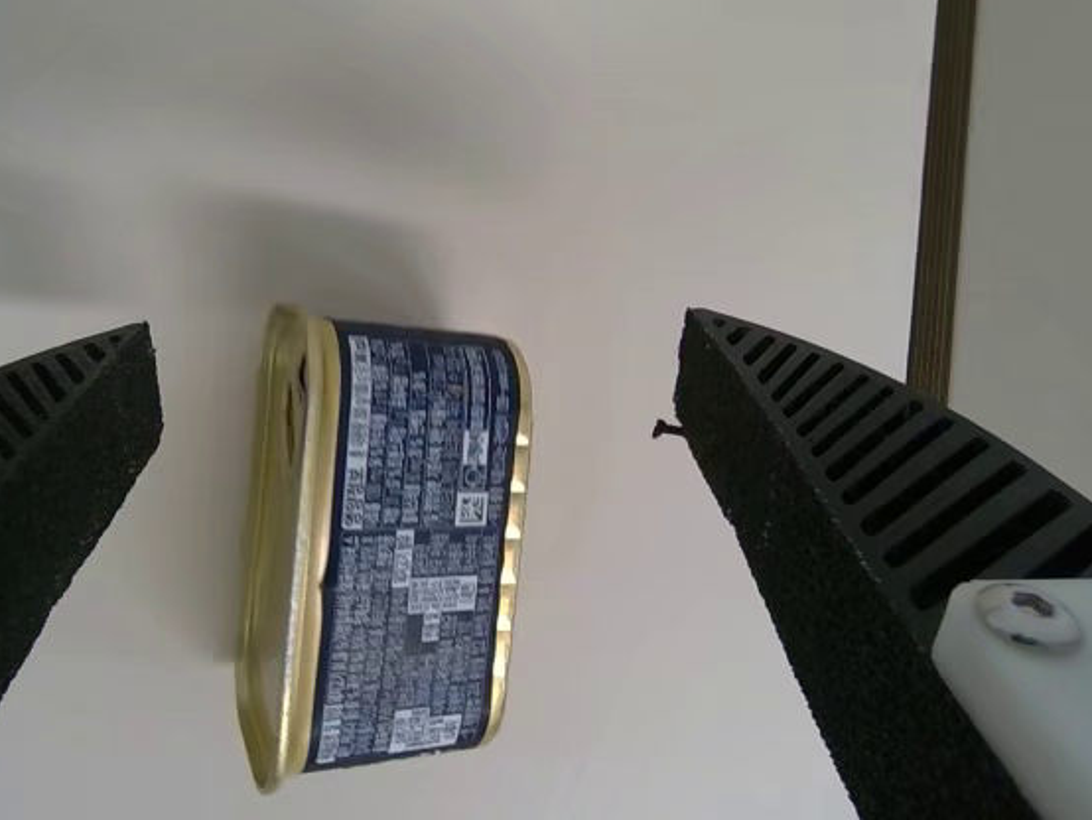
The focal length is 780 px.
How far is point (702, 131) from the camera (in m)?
0.233
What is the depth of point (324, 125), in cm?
19.4
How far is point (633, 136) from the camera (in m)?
0.225
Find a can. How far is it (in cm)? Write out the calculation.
Pixel: (393, 430)
Endpoints: (365, 764), (401, 328)
Apparent size = √((401 − 365)² + (764 − 328)²) = 437 px
Actual size ≈ 8.5 cm
Distance from the camera = focal length × actual size / apparent size = 780 × 8.5 / 437 = 15.2 cm
